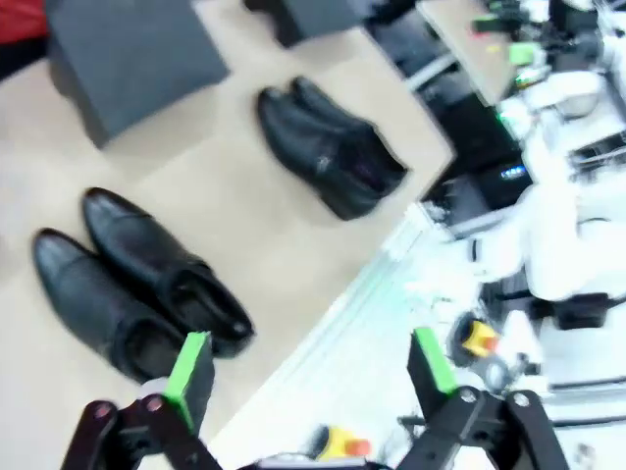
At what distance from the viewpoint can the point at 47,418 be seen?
0.290 m

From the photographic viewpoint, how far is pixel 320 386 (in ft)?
2.137

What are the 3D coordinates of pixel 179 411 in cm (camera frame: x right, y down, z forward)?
(-4.2, 5.6, 9.8)

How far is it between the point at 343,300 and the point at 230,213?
34.2cm

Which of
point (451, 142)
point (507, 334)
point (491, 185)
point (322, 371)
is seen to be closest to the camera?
point (322, 371)

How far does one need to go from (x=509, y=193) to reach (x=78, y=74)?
2326 mm

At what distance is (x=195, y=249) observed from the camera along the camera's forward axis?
457 mm

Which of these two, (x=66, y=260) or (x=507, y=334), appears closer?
(x=66, y=260)

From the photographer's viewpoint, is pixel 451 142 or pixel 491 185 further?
pixel 491 185

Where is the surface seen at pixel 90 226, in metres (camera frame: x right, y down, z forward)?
(-0.257, -0.011, 0.357)

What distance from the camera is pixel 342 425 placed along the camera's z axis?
25.67 inches

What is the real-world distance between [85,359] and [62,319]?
5.9 centimetres

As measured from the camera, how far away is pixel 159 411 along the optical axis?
0.090 metres

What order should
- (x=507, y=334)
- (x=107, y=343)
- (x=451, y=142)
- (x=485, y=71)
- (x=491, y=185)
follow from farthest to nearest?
(x=491, y=185) > (x=451, y=142) > (x=485, y=71) > (x=507, y=334) > (x=107, y=343)

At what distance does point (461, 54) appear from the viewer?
4.585 feet

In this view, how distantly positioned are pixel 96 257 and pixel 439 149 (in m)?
0.778

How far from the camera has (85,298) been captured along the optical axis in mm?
312

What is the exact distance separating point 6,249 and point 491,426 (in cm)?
48.3

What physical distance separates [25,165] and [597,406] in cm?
300.8

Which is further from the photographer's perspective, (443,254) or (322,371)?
(443,254)

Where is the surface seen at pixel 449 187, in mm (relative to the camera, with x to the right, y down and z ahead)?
(827, -286, 2034)

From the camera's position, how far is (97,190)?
37.0 cm

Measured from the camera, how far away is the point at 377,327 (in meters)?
0.760
